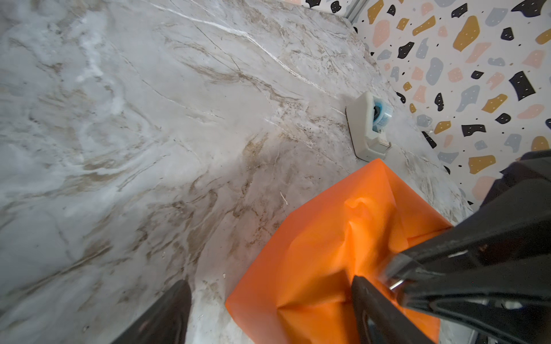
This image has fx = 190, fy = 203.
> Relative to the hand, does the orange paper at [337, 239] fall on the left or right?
right
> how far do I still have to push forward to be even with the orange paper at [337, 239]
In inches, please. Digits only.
0.6
